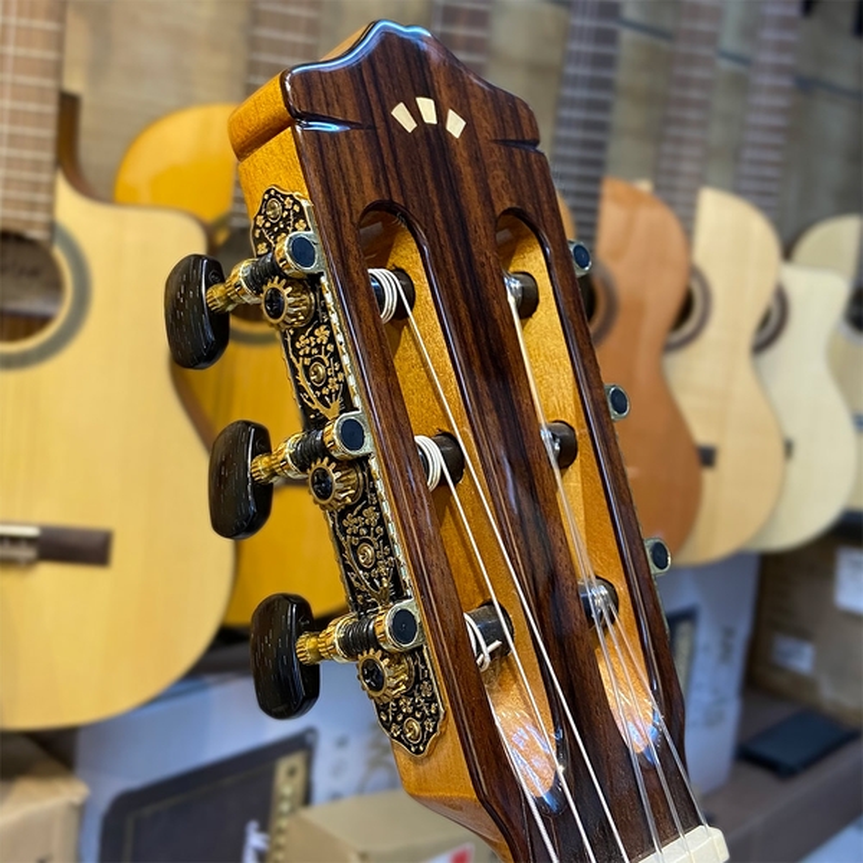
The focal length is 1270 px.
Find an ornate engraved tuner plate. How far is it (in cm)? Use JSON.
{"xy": [364, 507], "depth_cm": 24.0}
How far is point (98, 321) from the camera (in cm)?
35.8
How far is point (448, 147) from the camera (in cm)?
26.0
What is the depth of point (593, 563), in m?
0.277
